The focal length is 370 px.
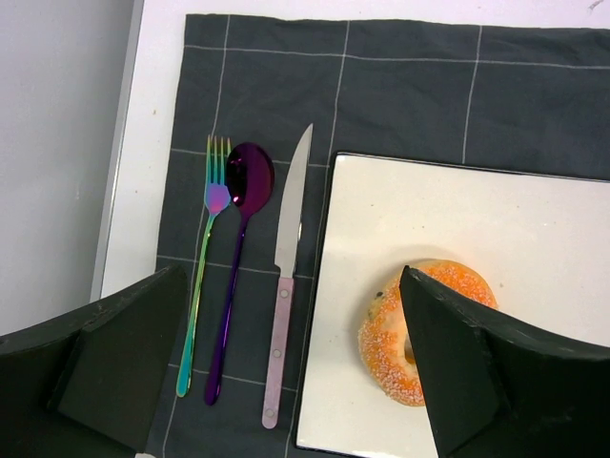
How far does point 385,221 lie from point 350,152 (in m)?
0.060

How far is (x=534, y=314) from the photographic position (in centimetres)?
25.3

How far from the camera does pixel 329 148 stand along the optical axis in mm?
290

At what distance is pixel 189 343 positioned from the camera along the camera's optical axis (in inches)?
12.01

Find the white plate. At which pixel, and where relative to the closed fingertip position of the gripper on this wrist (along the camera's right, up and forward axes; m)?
[496,219], offset (0.138, 0.025, 0.110)

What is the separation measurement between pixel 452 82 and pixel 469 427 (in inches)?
9.80

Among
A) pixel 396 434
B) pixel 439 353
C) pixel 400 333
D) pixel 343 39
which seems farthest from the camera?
pixel 343 39

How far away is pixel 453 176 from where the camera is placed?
264 mm

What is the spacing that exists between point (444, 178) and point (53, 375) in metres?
0.251

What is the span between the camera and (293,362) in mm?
288

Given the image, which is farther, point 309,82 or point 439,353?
point 309,82

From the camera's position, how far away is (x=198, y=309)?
0.305 m

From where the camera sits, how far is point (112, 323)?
9.1 centimetres

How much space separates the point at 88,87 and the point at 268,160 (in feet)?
0.785

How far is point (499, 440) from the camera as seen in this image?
0.079 m

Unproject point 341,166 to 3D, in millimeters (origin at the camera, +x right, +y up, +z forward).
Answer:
(24, 45, 270)

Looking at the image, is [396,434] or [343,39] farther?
[343,39]

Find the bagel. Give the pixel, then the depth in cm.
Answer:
(386, 339), 24.0 cm

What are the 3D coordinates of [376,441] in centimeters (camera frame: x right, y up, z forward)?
(4.8, -15.0, 26.3)
